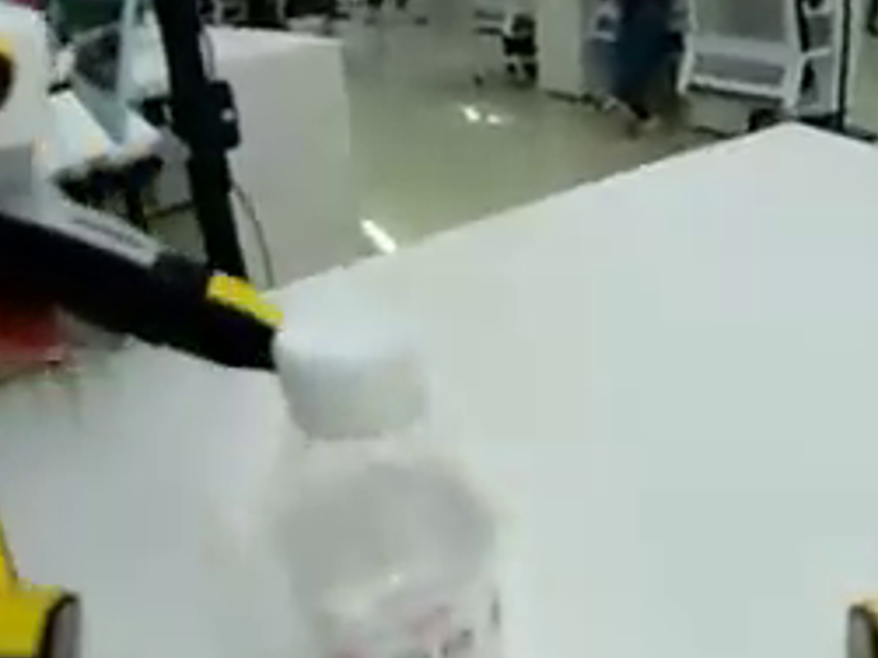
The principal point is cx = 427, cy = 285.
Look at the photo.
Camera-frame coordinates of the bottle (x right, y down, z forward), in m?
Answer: (-0.017, 0.054, 0.160)
